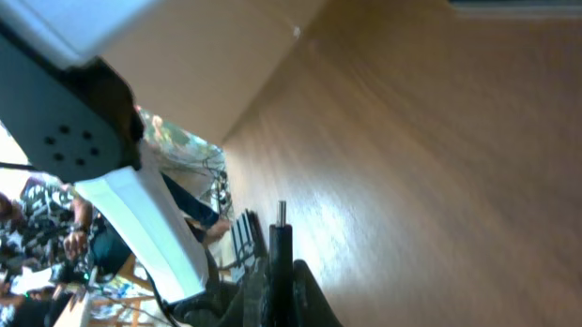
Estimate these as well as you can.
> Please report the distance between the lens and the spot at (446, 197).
0.335 meters from the camera.
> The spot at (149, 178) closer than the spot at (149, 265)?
yes
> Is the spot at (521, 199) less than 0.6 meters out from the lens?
yes
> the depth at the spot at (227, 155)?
Maybe 0.833 meters.
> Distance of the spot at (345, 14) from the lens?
Maybe 0.644 meters.
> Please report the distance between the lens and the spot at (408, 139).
Roughly 0.401 meters from the viewpoint.
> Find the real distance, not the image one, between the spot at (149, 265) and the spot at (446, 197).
I'd say 0.334 meters.
